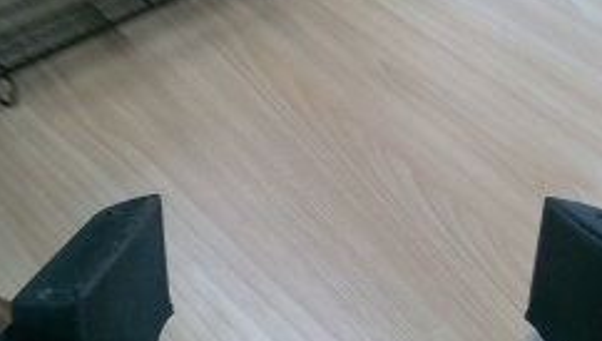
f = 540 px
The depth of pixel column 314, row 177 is 11.6 inches.
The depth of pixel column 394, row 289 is 10.1 inches.
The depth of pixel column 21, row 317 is 2.5 inches.
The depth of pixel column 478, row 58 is 14.6 inches.
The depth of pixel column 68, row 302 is 2.5 inches.
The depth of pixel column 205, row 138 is 12.1 inches.
